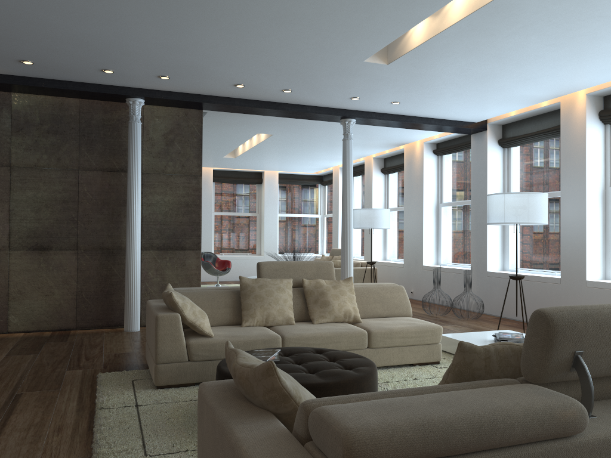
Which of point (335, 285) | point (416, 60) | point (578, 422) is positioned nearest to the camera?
point (578, 422)

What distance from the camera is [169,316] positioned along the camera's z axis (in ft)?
13.2

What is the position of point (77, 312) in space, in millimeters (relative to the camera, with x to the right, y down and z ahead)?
(-2841, 1046, 6605)

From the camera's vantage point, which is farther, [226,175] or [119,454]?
[226,175]

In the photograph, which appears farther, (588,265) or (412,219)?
(412,219)

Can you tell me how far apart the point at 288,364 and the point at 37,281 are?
173 inches

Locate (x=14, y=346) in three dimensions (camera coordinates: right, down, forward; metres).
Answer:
(-3.09, 1.25, 5.62)

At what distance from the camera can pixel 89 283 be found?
21.8ft

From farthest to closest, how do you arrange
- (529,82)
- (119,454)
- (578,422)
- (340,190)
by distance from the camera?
1. (340,190)
2. (529,82)
3. (119,454)
4. (578,422)

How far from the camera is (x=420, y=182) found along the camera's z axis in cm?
1008

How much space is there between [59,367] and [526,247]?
647 cm

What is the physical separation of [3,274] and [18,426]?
3636mm

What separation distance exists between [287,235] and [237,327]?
10525 millimetres

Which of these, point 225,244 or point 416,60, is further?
point 225,244

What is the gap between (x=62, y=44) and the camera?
5.03 metres

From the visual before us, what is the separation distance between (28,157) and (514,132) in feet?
22.4

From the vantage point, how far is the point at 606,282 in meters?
6.30

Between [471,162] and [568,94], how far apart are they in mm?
2063

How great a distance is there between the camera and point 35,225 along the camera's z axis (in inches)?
254

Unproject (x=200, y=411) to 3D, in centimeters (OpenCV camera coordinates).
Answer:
(-41, 71, 206)

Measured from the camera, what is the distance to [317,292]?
4.98 m

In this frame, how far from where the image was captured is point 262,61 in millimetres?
5478

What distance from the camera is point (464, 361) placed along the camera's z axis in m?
1.84
